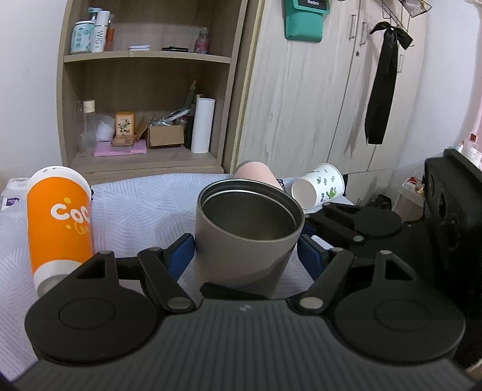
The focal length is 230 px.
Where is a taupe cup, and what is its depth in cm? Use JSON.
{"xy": [248, 223], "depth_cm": 17.4}
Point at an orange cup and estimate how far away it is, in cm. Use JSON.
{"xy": [57, 192], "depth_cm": 15.9}
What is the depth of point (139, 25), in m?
0.57
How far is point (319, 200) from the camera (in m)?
0.34
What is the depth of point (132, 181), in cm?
29.2
